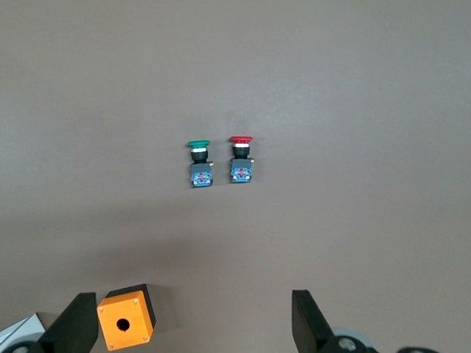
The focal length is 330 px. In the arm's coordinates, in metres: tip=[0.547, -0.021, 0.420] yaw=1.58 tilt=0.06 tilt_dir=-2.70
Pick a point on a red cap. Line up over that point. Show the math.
Red cap: pixel (238, 138)
Spot straight below the gripper: (214, 196)
Gap right in the image ≈ 0.040 m
Gap up in the image ≈ 0.100 m
Image right, in the arm's axes = (cos(yaw), sin(yaw)) = (cos(1.58), sin(1.58)) = (-0.009, 1.000)
Image up, in the arm's axes = (-sin(yaw), cos(yaw)) = (-1.000, -0.009)
Move = gap right × image right + gap up × image up = 0.040 × (-0.009, 1.000) + 0.100 × (-1.000, -0.009) = (-0.100, 0.039) m
Goal = tip + move = (0.547, -0.021) + (-0.100, 0.039) = (0.447, 0.018) m
Distance to move = √((-0.100)² + 0.039²) = 0.107 m
Lined up before moving (within 0.02 m)? 0.107 ≥ 0.02, so no
